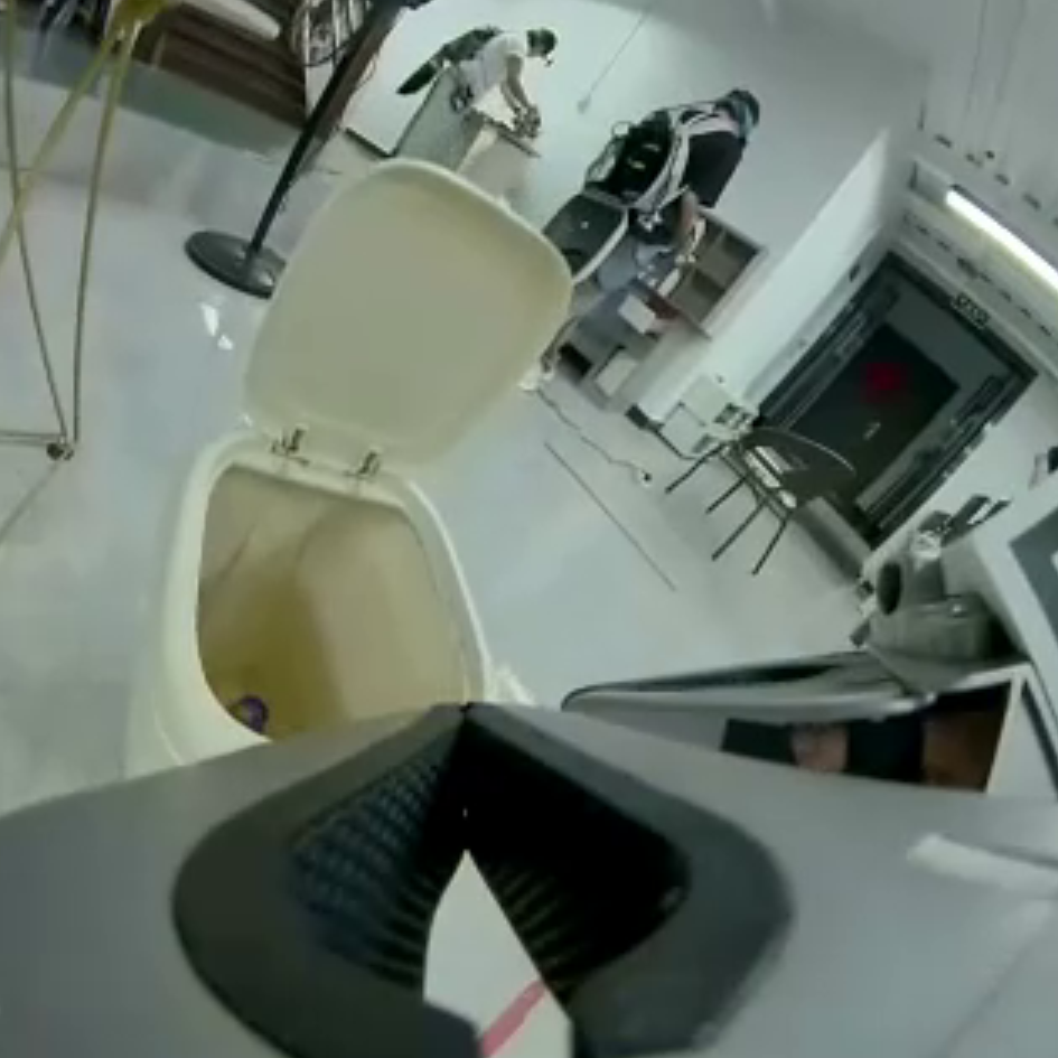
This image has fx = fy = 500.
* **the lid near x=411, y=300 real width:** 18 cm.
